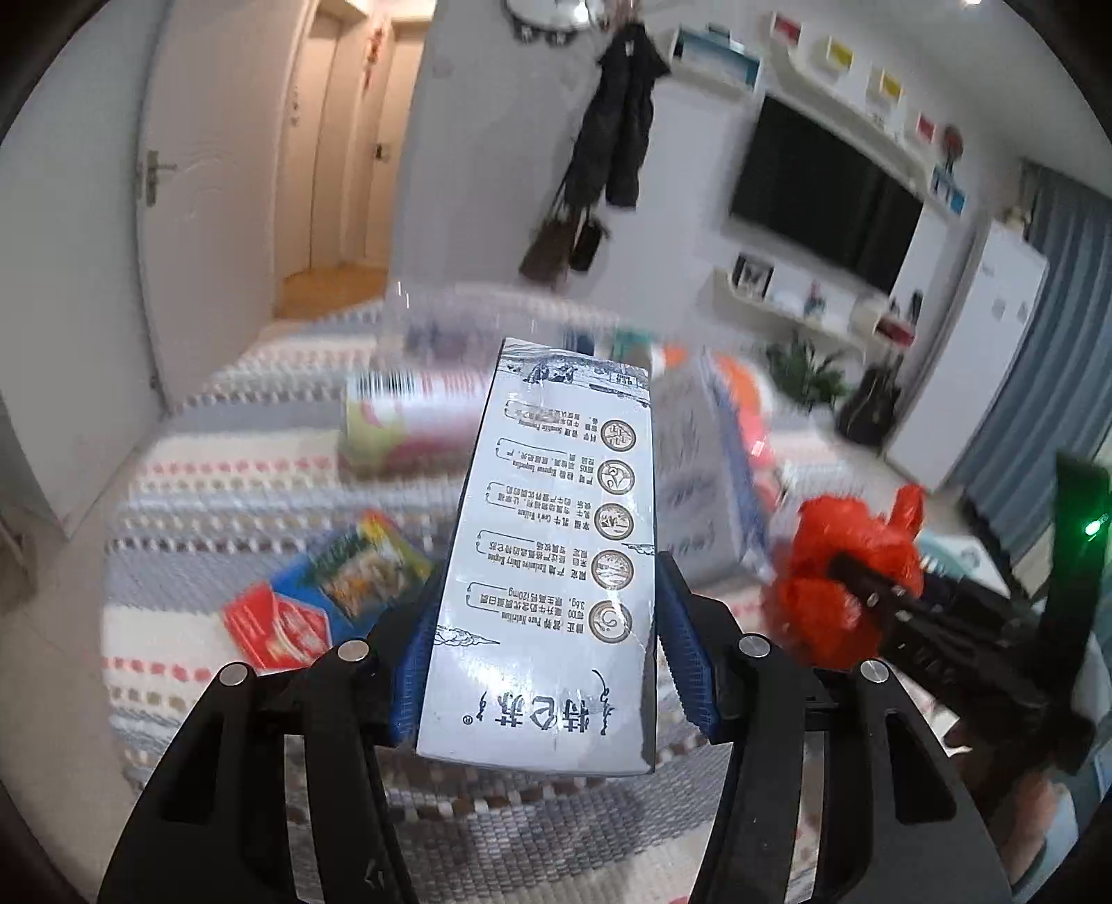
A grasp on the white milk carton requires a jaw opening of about 0.055 m.
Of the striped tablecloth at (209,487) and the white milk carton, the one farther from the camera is the striped tablecloth.
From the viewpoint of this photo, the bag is 0.184 m away.
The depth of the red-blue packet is 0.137 m.
